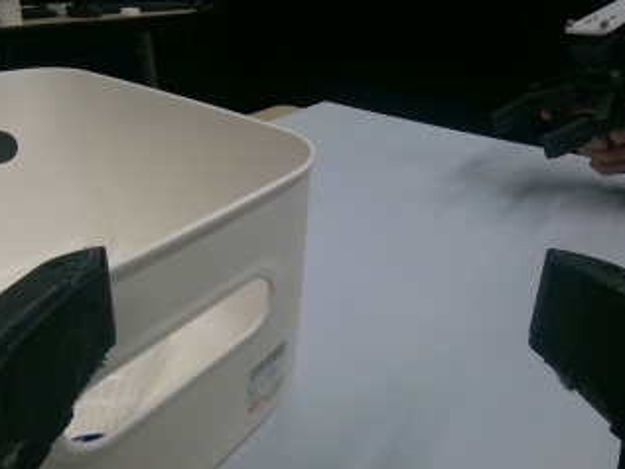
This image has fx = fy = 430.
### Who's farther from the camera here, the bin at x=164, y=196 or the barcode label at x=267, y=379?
the bin

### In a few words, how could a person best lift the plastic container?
Grip it by the handle opening

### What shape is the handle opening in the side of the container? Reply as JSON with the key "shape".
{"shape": "elongated rounded slot"}

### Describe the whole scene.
A white plastic bin with a handle opening and a barcode sticker stands on a pale tabletop, between two dark gripper fingers at the edges of the view. Another dark gripper with a hand near it is at the upper right. The background is mostly dark, with another table at the upper left.

